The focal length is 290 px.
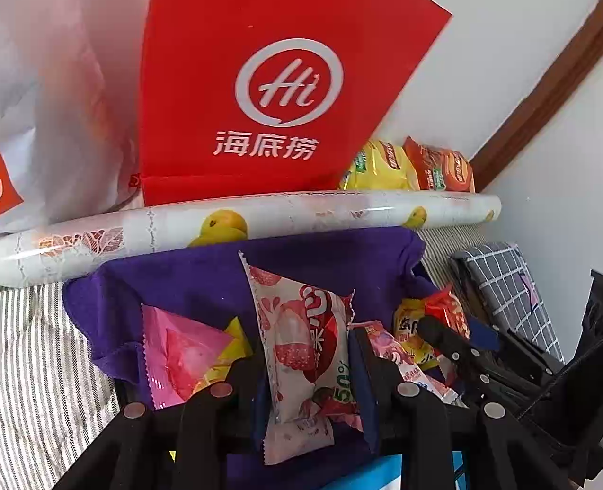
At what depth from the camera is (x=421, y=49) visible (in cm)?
19.8

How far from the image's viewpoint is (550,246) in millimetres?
491

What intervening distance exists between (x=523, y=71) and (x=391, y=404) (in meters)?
0.655

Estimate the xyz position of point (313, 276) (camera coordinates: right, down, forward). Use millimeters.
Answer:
(12, 32, 296)

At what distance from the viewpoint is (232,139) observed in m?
0.235

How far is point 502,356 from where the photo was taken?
0.184m

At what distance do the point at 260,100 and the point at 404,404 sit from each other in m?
0.220

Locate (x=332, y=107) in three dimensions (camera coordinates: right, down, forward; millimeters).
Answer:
(26, -121, 235)

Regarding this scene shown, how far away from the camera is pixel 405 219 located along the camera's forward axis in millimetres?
346

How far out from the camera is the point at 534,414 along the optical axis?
101 mm

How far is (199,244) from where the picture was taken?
0.232 m

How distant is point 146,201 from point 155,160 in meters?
0.050

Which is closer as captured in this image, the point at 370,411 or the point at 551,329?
the point at 370,411

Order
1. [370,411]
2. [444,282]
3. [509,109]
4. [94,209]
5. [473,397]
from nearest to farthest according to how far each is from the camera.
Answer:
[370,411]
[473,397]
[94,209]
[444,282]
[509,109]

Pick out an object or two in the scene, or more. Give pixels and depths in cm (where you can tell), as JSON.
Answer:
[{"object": "purple cloth", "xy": [186, 282], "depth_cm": 23.5}, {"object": "pink-and-white lychee snack packet", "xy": [299, 353]}, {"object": "pink packet", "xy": [181, 353], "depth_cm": 15.9}, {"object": "white Miniso bag", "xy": [11, 121]}, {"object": "striped bedding", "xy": [11, 358]}]

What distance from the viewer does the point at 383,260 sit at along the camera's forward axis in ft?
1.069

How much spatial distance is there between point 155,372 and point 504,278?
0.501 meters

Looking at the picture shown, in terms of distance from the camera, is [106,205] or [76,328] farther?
[106,205]
